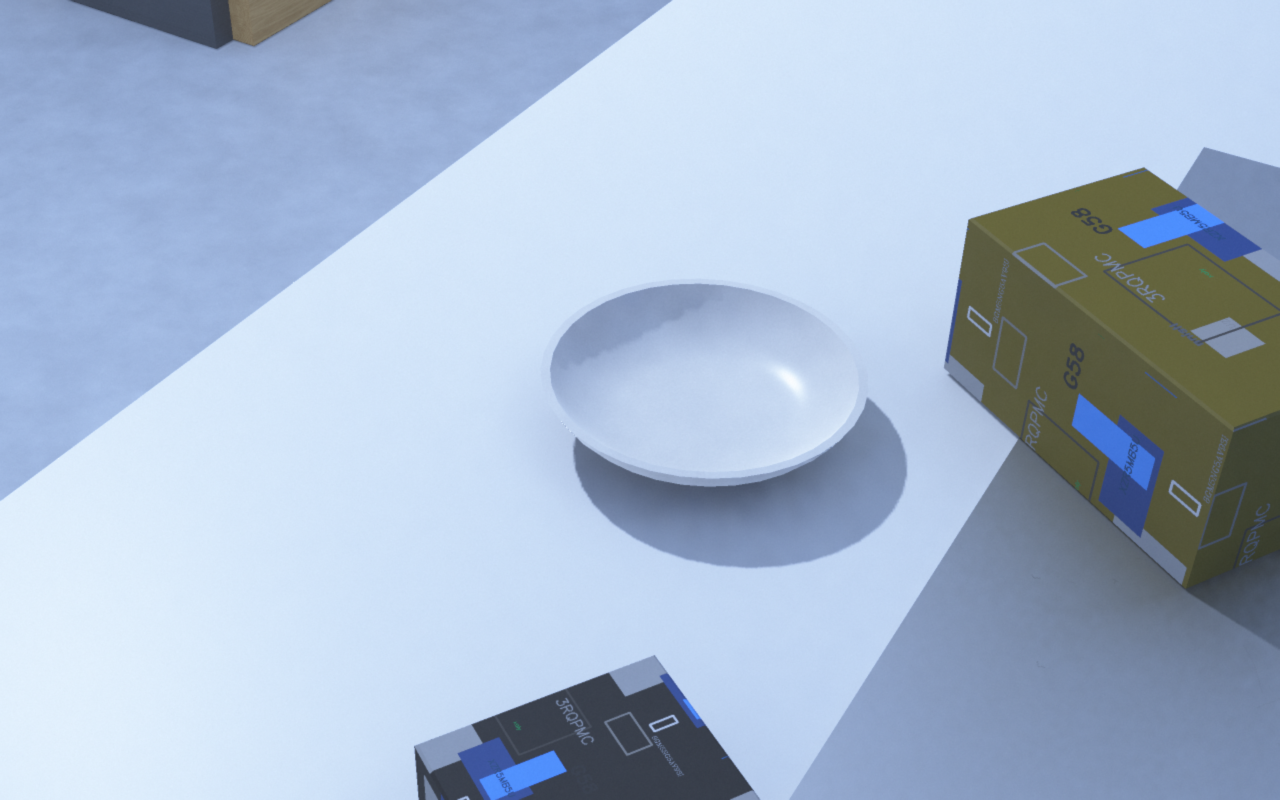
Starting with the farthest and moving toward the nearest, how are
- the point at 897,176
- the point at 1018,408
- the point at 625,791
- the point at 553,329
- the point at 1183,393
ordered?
the point at 897,176 → the point at 553,329 → the point at 1018,408 → the point at 1183,393 → the point at 625,791

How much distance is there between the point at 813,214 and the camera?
2.230 ft

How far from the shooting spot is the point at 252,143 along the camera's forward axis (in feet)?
6.884

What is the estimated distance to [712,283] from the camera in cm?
60.4

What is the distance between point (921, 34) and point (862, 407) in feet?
1.008

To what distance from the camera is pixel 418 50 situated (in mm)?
2295

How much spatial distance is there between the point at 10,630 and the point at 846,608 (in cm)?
23.8

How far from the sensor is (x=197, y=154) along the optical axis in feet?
6.808

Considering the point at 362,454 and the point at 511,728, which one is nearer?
the point at 511,728

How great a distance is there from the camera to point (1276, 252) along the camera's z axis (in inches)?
26.18

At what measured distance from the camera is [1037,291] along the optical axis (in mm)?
543

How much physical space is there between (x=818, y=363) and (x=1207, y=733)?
17.6 cm

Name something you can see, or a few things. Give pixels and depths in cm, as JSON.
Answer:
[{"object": "box", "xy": [1133, 362], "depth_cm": 51.2}]

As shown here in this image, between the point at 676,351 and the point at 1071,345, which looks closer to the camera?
the point at 1071,345

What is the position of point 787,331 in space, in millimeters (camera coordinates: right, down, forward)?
(50, -23, 596)

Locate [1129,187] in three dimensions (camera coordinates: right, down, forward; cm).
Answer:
(16.1, -7.0, 58.1)

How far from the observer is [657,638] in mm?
501

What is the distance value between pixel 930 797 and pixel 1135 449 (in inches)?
5.15
